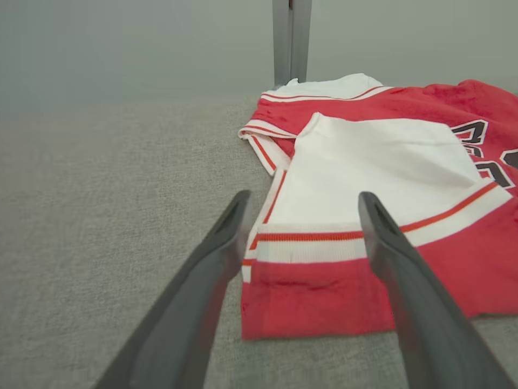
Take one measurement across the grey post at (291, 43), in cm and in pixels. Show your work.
Physical span ≈ 7.5 cm
Edge pixels: (273, 43), (308, 43)
Span in the image = 308 - 273 = 35 px
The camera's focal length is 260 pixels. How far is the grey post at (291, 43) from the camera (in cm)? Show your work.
Depth = focal length * physical span / span in the image = 260 * 7.5 / 35 = 55.7 cm
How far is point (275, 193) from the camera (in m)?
0.164
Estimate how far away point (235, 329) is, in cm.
12.3
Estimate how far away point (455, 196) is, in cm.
16.5
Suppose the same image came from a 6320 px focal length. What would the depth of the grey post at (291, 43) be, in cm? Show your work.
Depth = focal length * physical span / span in the image = 6320 * 7.5 / 35 = 1354.3 cm
